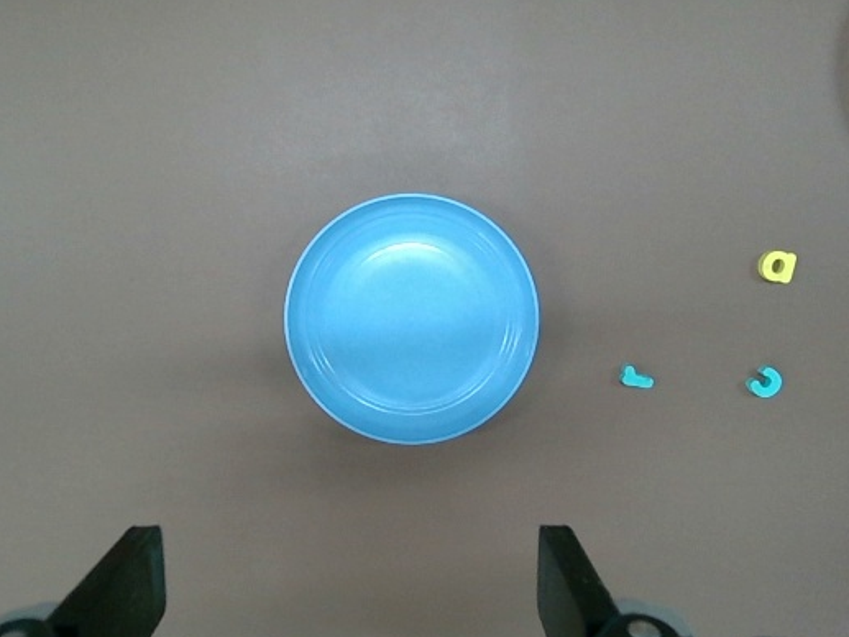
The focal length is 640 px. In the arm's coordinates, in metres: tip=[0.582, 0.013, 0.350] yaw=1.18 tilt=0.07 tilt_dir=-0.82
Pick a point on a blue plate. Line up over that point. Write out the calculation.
Blue plate: pixel (411, 299)
Spot straight below the gripper: (392, 310)
Error right in the picture ≈ 0.015 m
Error up in the picture ≈ 0.008 m
Picture right, in the arm's axes = (cos(yaw), sin(yaw)) = (cos(1.18), sin(1.18)) = (0.381, 0.925)
Picture up, in the arm's axes = (-sin(yaw), cos(yaw)) = (-0.925, 0.381)
Move = error right * picture right + error up * picture up = 0.015 * (0.381, 0.925) + 0.008 * (-0.925, 0.381) = (-0.002, 0.017) m
Target = tip + move = (0.582, 0.013) + (-0.002, 0.017) = (0.580, 0.030) m
Length of the move = sqrt((-0.002)^2 + 0.017^2) = 0.017 m
Lined up before moving (within 0.02 m)? 0.017 < 0.02, so yes
